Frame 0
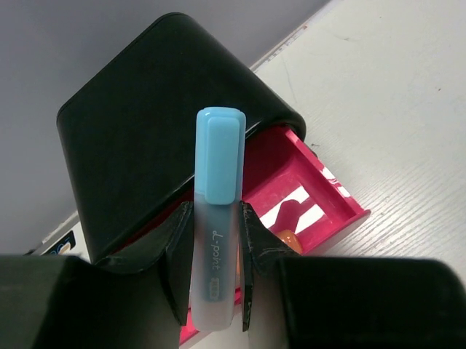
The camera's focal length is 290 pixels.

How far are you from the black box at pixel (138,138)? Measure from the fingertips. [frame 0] The black box at pixel (138,138) is 0.114 metres away.
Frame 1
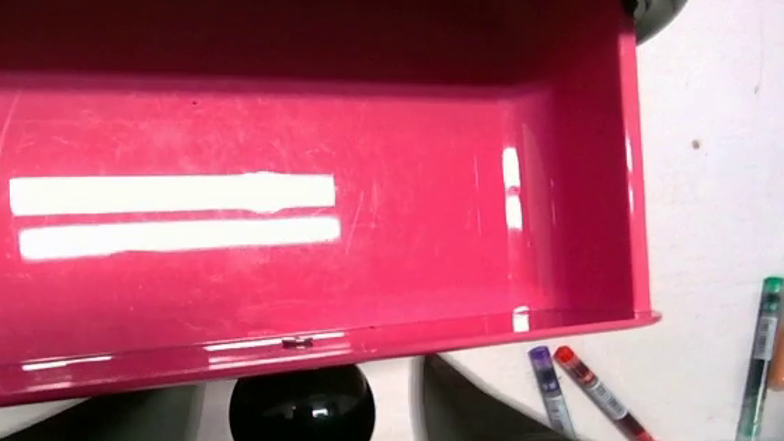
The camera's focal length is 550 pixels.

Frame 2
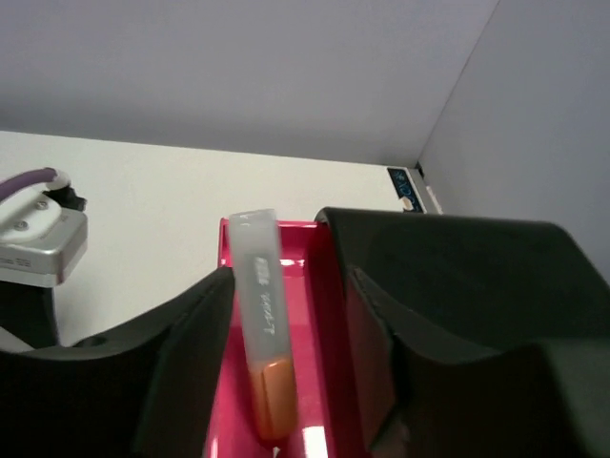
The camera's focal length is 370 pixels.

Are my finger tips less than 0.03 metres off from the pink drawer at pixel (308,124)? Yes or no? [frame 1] no
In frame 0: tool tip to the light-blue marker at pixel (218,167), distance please About 0.031 metres from the light-blue marker at pixel (218,167).
